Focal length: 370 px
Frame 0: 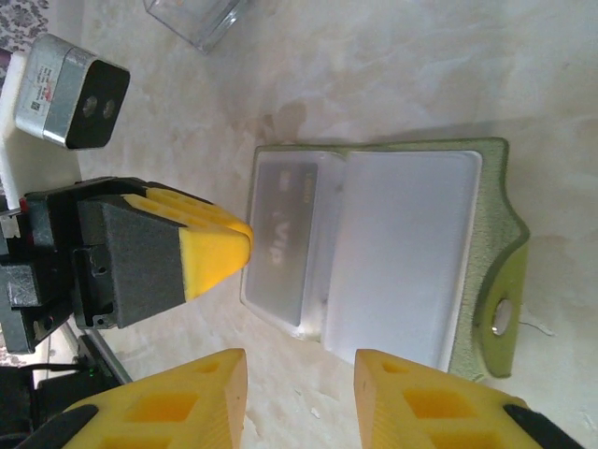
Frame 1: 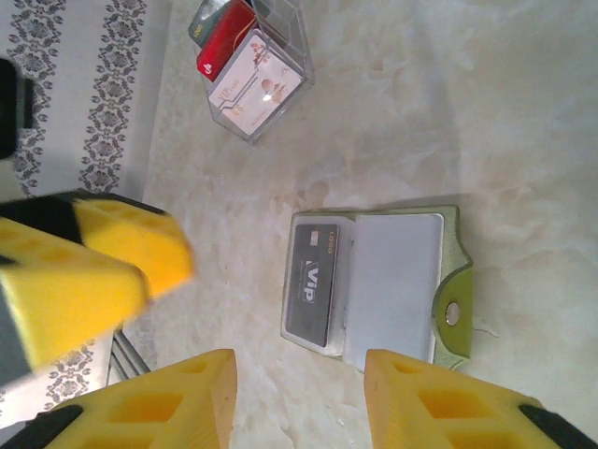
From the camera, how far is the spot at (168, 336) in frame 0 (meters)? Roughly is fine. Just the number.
0.33
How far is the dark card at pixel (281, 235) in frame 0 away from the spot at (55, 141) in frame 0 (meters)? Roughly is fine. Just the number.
0.12
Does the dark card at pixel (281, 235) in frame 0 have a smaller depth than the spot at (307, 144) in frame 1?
Yes
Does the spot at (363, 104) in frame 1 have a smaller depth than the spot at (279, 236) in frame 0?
No
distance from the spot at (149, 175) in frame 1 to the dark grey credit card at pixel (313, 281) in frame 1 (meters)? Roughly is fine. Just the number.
0.53
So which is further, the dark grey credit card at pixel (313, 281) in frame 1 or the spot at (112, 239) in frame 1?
dark grey credit card at pixel (313, 281) in frame 1
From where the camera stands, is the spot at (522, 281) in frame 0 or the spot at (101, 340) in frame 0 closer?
spot at (522, 281) in frame 0
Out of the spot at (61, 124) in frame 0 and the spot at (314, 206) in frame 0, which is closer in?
spot at (61, 124) in frame 0
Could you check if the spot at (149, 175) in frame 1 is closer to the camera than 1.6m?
Yes
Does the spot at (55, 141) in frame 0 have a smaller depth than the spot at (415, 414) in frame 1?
No
